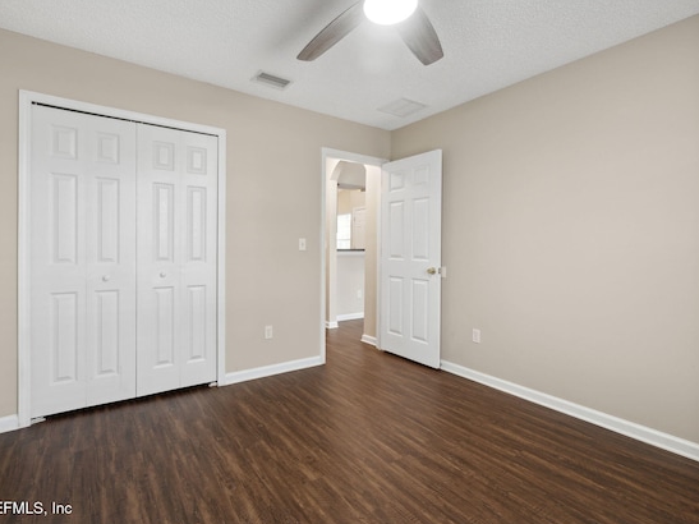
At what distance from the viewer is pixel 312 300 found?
3808 millimetres

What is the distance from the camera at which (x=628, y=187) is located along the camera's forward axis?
2519 mm

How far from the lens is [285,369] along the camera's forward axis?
11.8 ft

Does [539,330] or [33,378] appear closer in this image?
[33,378]

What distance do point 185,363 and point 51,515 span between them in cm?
147

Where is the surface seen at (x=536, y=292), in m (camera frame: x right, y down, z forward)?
(1.48, 0.24, 3.04)

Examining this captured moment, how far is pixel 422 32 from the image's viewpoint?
75.8 inches

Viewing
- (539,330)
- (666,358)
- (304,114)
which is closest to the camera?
(666,358)

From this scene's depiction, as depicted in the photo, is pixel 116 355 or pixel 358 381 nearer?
pixel 116 355

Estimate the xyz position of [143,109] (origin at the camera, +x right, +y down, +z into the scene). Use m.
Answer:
(-1.58, -1.17, 2.84)

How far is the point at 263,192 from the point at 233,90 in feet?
2.98

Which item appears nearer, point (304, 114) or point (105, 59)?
point (105, 59)

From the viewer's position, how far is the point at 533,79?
3.02 m

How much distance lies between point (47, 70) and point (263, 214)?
179 centimetres

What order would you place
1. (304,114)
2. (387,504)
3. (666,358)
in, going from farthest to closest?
1. (304,114)
2. (666,358)
3. (387,504)

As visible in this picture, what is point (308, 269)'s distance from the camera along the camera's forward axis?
12.4 ft

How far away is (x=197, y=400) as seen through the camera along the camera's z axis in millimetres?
2905

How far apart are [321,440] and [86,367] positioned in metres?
1.77

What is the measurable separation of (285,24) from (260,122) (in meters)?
1.19

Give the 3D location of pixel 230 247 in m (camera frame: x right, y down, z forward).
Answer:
(-1.04, -0.13, 3.27)

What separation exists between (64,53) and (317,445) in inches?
122

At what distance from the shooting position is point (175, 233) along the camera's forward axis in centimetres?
300

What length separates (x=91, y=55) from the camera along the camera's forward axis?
8.61 ft
